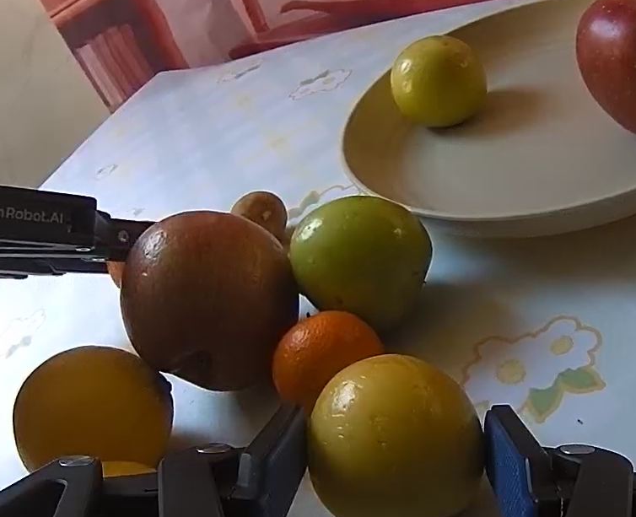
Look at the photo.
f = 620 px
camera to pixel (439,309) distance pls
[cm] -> About 22.3cm.
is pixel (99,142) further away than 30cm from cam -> Yep.
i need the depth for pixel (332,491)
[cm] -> About 12.4cm.
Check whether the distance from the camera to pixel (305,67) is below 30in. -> Yep.
